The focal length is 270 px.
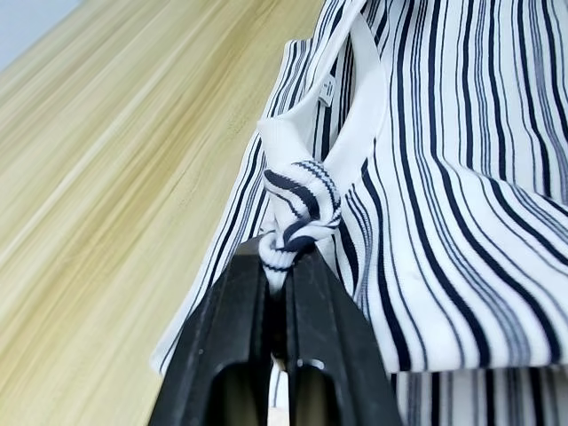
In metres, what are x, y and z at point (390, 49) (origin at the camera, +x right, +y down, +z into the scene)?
(0.082, -0.141, 0.211)

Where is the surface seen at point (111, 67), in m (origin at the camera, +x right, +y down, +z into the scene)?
(-0.261, -0.240, 0.401)

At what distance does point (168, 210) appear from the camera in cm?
22.0

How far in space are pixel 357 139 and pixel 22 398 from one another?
27.6cm

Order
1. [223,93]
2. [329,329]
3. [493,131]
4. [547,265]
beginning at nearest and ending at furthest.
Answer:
1. [329,329]
2. [547,265]
3. [493,131]
4. [223,93]

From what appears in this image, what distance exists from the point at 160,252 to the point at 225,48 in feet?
0.904

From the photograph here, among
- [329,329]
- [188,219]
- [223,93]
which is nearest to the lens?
[329,329]

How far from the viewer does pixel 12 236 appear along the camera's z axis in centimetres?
26.1

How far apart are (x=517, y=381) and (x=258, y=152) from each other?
20.6cm

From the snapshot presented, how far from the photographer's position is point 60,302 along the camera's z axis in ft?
0.664

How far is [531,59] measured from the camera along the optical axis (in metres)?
0.182

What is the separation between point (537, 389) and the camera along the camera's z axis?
0.102 meters

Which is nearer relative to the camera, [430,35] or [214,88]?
[430,35]

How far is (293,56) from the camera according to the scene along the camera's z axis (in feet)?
0.911

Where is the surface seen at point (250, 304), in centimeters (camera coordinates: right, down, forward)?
(-0.8, 1.7, 6.0)

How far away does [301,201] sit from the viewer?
3.05 inches

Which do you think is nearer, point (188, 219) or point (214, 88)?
point (188, 219)

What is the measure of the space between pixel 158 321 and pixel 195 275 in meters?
0.036

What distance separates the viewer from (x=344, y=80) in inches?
7.64

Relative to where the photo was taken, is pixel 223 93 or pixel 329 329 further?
pixel 223 93

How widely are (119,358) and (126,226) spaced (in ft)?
0.344

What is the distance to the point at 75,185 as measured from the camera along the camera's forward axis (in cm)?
27.3

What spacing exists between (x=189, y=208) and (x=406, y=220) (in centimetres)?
16.0
